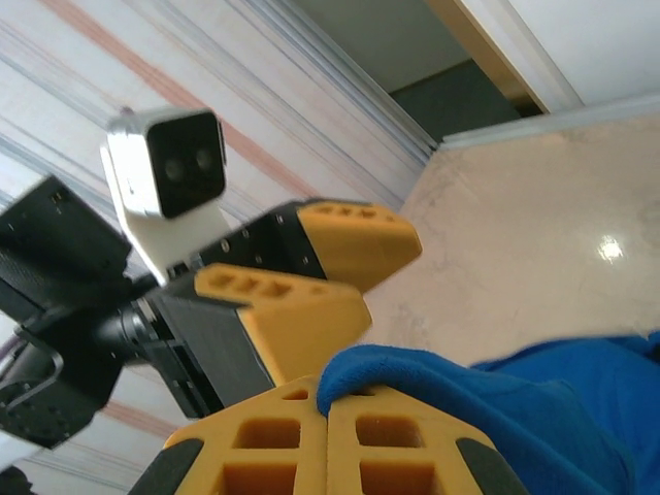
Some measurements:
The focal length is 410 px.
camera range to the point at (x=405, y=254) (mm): 188
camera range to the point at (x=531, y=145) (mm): 636
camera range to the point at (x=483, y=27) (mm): 646
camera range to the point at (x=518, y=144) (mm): 663
